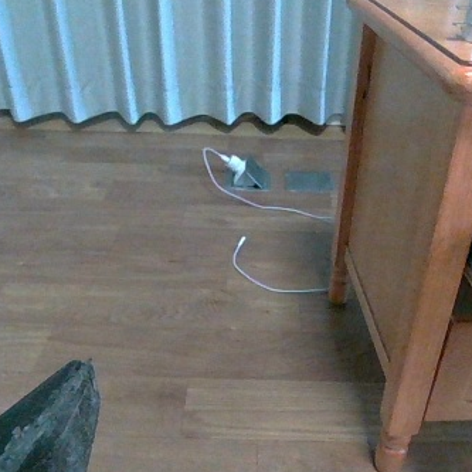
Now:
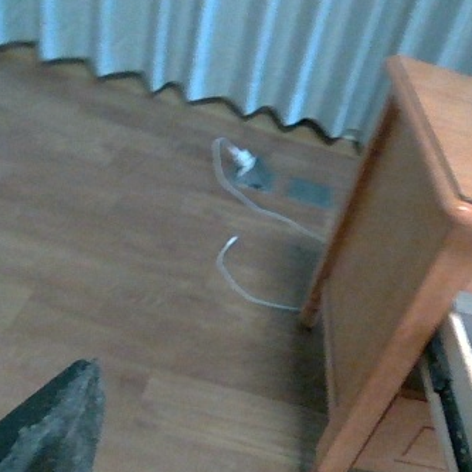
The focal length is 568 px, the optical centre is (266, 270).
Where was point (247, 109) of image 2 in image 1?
[228, 119]
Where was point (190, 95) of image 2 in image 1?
[169, 120]
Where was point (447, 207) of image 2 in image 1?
[452, 78]
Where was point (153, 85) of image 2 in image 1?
[131, 119]
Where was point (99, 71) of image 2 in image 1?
[76, 119]
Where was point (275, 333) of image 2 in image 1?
[308, 318]
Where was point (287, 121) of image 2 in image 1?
[270, 120]
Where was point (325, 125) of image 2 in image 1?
[308, 116]
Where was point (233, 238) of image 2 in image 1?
[242, 239]
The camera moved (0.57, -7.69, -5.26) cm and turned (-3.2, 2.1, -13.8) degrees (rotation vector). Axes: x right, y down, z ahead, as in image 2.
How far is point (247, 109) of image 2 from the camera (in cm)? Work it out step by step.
Match in image 1: (228, 119)
Lens distortion: small
Without the rotation = (228, 119) rotated by (3.2, -2.1, 13.8) degrees = (248, 77)
Shift in y = 77 − 109 = -32 px
Pixels from centre = 77 − 270 = -193 px
Depth = (focal length × move down − pixels from centre × move ahead) ÷ shift = (568 × (-7.69) − (-193) × (-5.26)) ÷ (-32) = (-4367.92 − 1015.18) ÷ (-32) = -5383.1 ÷ (-32) = 168.2 cm
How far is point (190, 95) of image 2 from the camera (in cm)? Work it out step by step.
Match in image 1: (169, 120)
Lens distortion: small
Without the rotation = (169, 120) rotated by (3.2, -2.1, 13.8) degrees = (189, 63)
Shift in y = 63 − 95 = -32 px
Pixels from centre = 63 − 270 = -207 px
Depth = (focal length × move down − pixels from centre × move ahead) ÷ shift = (568 × (-7.69) − (-207) × (-5.26)) ÷ (-32) = (-4367.92 − 1088.82) ÷ (-32) = -5456.74 ÷ (-32) = 170.5 cm
